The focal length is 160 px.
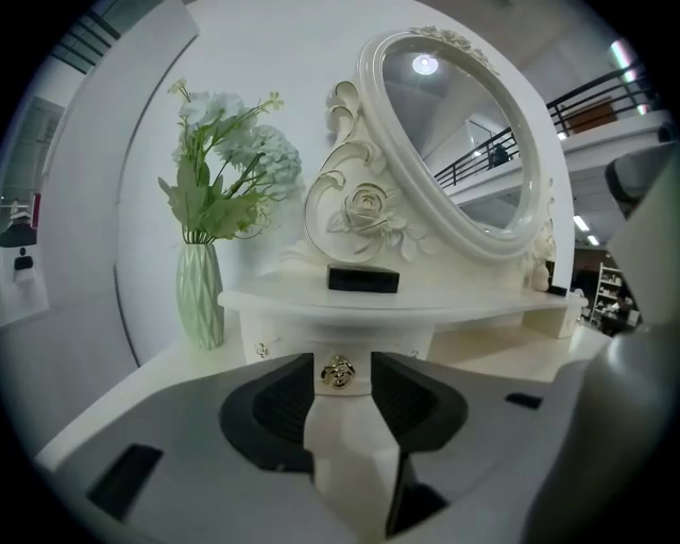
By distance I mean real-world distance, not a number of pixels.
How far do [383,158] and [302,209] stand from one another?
0.141 metres

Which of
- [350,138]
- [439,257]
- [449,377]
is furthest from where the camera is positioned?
[439,257]

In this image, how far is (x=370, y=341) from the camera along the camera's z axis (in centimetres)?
10.5

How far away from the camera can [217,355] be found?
0.468ft

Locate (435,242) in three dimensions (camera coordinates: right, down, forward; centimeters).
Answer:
(14.6, -4.9, 23.0)

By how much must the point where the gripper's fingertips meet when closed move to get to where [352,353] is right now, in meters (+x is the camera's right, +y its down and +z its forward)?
(-0.001, 0.001, -0.006)

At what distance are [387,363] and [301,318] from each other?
60 mm

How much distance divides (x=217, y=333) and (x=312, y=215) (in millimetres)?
190

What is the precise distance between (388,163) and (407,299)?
0.200 metres

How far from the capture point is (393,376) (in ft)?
0.238

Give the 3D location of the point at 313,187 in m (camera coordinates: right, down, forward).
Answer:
(-0.038, -0.118, 0.200)

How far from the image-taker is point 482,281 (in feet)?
0.801

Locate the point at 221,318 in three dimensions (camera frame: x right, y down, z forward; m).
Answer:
(-0.141, 0.052, 0.158)

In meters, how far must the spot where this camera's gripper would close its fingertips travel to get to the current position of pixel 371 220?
0.155

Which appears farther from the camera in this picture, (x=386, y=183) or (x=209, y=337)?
(x=386, y=183)

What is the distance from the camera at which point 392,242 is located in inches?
8.90

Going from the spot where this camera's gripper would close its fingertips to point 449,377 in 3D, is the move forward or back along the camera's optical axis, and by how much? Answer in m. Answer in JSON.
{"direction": "back", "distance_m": 0.054}

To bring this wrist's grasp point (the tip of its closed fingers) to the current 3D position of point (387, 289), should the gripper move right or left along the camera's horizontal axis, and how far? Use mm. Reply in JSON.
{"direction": "right", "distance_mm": 31}

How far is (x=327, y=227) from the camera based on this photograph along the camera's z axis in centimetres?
21.2

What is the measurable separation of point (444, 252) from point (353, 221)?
158 mm

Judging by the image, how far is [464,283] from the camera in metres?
0.244

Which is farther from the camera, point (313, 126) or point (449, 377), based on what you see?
point (313, 126)

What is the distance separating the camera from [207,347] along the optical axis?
145mm

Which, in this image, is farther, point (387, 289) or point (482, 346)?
point (482, 346)

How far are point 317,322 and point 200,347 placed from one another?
16.8 centimetres

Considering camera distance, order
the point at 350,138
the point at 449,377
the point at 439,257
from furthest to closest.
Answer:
the point at 439,257
the point at 350,138
the point at 449,377

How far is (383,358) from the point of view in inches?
3.42
